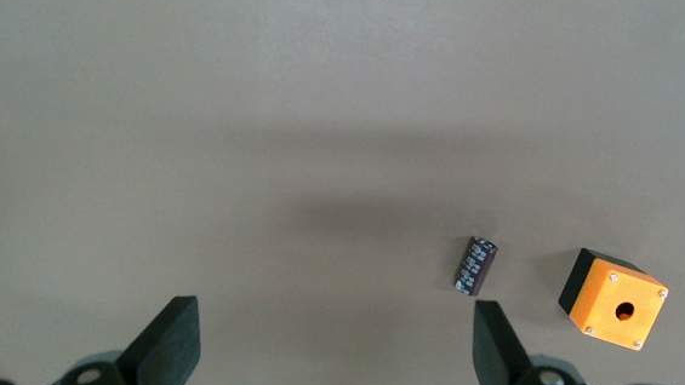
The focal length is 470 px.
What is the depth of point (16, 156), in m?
0.512
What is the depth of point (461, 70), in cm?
51.0
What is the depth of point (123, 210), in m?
0.526
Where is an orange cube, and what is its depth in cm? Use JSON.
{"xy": [614, 299], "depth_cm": 49.5}
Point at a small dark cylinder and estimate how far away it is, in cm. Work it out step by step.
Pixel: (477, 265)
Edges: (461, 292), (486, 240)
Size in the image = sqrt((486 - 461)^2 + (292 - 240)^2) = 58 px
True size ≈ 6.6 cm
Depth = focal length * true size / size in the image = 470 * 6.6 / 58 = 53.5 cm
